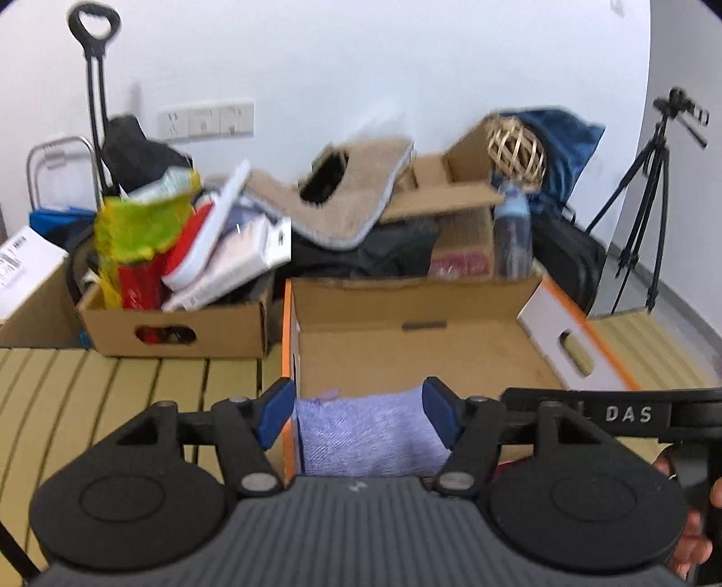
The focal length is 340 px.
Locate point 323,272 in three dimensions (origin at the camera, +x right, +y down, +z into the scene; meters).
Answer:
(-0.045, -0.036, 0.419)

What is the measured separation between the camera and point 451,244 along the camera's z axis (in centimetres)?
55.4

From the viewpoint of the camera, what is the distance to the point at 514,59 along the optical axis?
702 mm

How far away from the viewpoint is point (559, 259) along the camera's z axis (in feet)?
1.60

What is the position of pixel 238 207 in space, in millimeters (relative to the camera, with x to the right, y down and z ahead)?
(-151, -118, 391)

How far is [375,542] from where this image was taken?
0.144ft

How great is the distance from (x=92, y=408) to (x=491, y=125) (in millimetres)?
957

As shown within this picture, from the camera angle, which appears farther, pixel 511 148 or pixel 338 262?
pixel 511 148

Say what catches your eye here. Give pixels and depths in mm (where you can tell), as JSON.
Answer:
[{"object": "beige mat", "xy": [342, 203], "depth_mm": 469}, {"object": "folded purple knit cloth", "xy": [367, 435], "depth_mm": 241}, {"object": "tripod", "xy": [659, 151]}, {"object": "slatted yellow table", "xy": [112, 384], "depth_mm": 290}, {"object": "open orange-edged cardboard box", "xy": [422, 342], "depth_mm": 386}, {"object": "wicker ball", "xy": [515, 149], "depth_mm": 707}]

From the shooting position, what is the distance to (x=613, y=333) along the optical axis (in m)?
0.43

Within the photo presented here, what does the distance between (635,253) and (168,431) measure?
4.412 ft

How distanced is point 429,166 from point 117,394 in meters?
0.75

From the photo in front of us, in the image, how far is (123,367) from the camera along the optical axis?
1.024ft

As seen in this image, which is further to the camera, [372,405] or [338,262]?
[338,262]

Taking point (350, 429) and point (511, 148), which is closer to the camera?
point (350, 429)

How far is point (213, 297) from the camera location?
0.32 meters

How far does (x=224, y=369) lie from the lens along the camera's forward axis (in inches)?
13.10

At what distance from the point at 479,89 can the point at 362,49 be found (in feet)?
1.11
